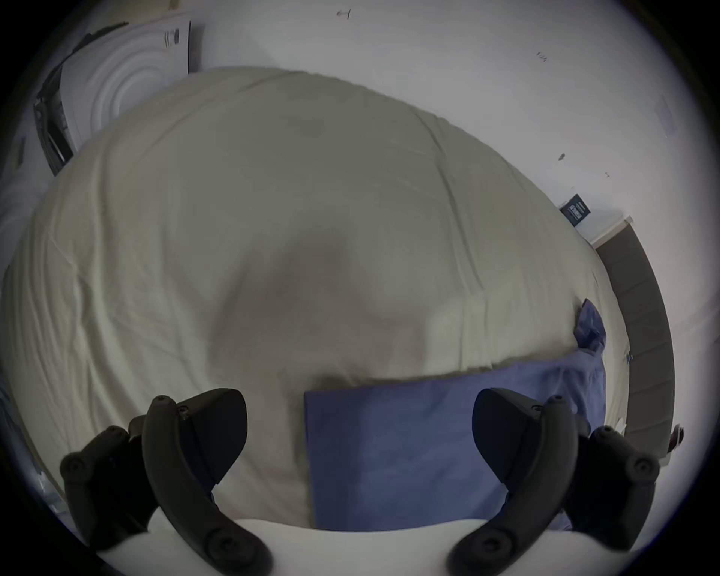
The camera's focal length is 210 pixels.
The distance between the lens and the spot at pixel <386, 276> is 0.174m.
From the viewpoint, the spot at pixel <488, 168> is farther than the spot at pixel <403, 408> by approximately 0.268m.
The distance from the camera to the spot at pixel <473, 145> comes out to 0.464m.
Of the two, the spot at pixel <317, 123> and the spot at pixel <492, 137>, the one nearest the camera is the spot at pixel <317, 123>.
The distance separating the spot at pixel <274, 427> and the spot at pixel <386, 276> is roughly 0.138m.
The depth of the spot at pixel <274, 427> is 0.106m.
